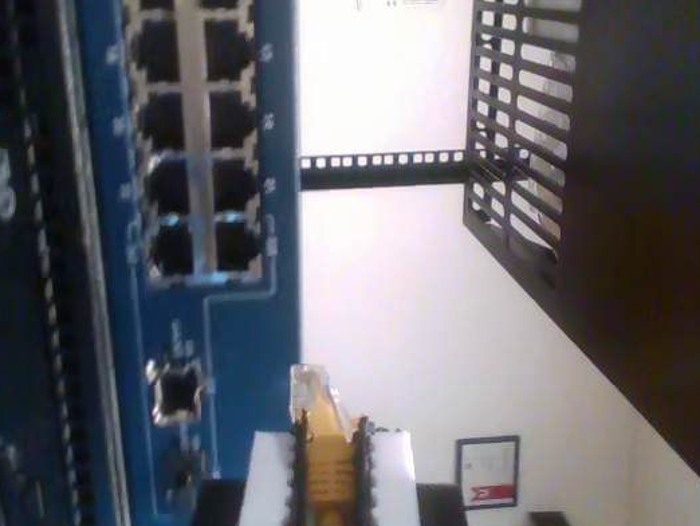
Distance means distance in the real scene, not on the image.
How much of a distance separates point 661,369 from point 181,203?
0.759 feet

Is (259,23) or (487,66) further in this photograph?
(487,66)

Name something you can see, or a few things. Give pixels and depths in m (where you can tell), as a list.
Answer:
- blue switch (243,117): 0.173 m
- yellow-orange cable (327,494)

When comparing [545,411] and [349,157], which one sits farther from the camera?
[545,411]

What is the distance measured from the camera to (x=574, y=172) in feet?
1.332

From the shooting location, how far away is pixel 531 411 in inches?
116.61

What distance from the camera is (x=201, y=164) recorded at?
17.5cm

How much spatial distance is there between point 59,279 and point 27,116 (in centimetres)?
3.4

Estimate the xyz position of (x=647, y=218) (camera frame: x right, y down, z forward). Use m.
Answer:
(0.121, -0.018, 0.336)

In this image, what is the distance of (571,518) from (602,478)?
0.200 m

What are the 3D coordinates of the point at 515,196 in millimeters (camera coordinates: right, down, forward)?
(101, -41, 502)

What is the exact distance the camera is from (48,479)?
0.601 feet

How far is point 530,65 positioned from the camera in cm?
46.2

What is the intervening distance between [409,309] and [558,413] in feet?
2.295

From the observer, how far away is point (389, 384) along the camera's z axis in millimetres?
2871

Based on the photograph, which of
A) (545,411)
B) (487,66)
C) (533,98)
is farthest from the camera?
(545,411)

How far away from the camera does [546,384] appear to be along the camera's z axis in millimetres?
2935

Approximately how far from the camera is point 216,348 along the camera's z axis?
0.190m
